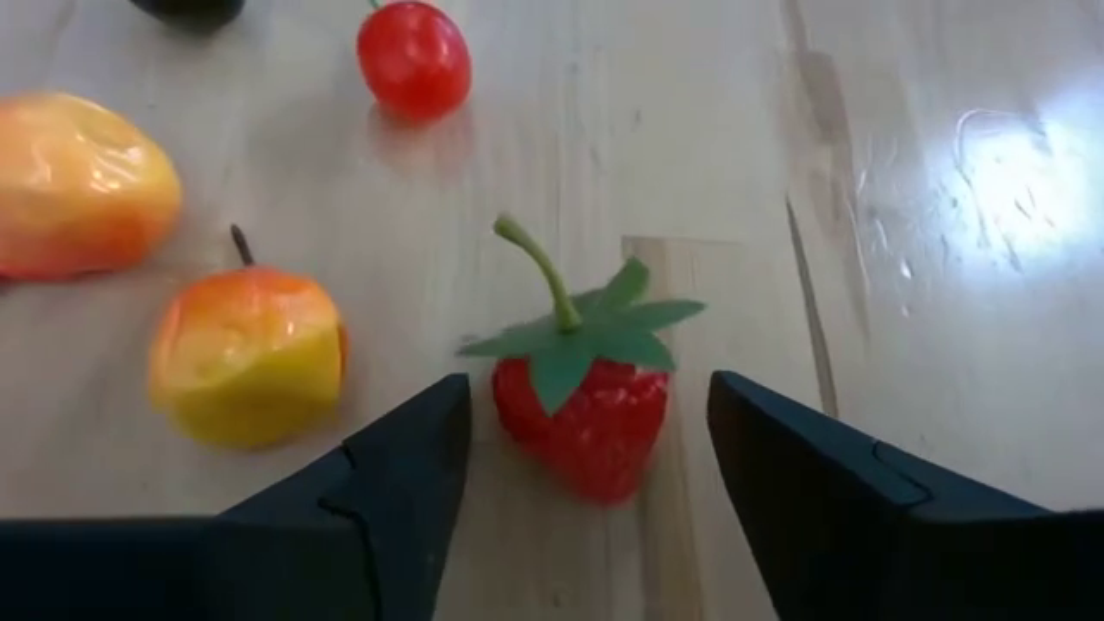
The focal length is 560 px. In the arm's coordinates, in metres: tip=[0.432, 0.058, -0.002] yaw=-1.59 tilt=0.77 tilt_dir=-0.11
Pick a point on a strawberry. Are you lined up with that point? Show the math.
Strawberry: pixel (578, 401)
Where the gripper would land if lowered vertically: (603, 402)
Offset right in the picture ≈ -0.008 m
Offset up in the picture ≈ -0.005 m
Picture right, in the arm's axes = (cos(yaw), sin(yaw)) = (cos(-1.59), sin(-1.59)) = (-0.019, -1.000)
Picture up, in the arm's axes = (-sin(yaw), cos(yaw)) = (1.000, -0.019)
Move = offset right · picture right + offset up · picture up = -0.008 · (-0.019, -1.000) + (-0.005) · (1.000, -0.019) = (-0.005, 0.008) m
New position = tip + move = (0.432, 0.058) + (-0.005, 0.008) = (0.427, 0.066) m
Length of the move = √((-0.005)² + 0.008²) = 0.009 m
Lined up (within 0.02 m)? 0.009 < 0.02, so yes
